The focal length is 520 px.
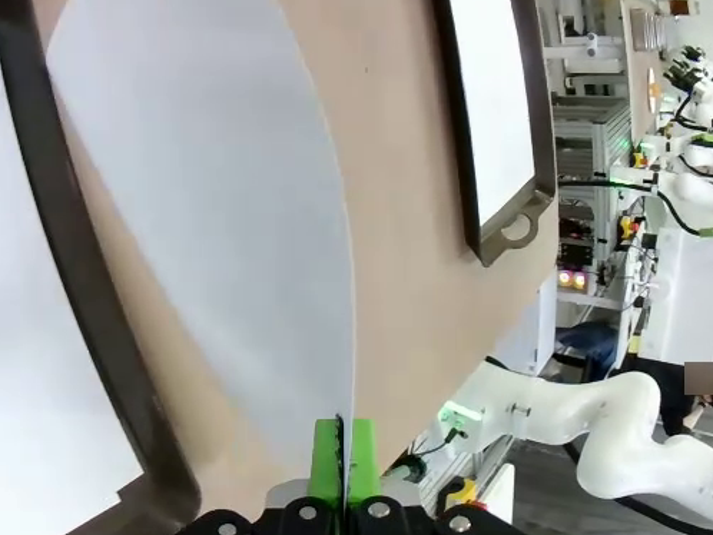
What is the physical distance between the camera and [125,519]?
0.976 feet

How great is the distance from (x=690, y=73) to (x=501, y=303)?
1.898 meters

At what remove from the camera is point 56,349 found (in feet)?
0.838

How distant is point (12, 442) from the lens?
0.235m

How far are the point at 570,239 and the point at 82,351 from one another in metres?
2.331

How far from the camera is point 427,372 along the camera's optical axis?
59.6cm

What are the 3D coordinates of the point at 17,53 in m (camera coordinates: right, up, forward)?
(-0.167, 0.112, 0.205)

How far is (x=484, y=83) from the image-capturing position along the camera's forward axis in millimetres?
613

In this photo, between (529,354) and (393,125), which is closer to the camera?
(393,125)

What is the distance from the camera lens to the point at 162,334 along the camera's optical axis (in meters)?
0.315

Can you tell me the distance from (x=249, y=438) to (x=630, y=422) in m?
0.682

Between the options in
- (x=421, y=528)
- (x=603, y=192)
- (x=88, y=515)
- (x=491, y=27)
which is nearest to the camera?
(x=421, y=528)

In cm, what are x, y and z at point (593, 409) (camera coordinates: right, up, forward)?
(42.0, -24.2, 81.8)

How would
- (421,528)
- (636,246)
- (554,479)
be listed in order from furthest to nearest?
(554,479) > (636,246) > (421,528)

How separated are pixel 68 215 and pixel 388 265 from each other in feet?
1.056

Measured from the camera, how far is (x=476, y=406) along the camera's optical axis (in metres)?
0.890

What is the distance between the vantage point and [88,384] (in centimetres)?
27.3

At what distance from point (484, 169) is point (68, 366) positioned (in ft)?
1.734

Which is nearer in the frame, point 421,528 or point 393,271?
point 421,528

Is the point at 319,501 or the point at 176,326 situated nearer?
the point at 319,501

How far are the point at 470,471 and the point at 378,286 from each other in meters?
0.730

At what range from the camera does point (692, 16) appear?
3.731 metres

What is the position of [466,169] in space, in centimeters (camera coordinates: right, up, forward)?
(12.5, 11.2, 57.4)
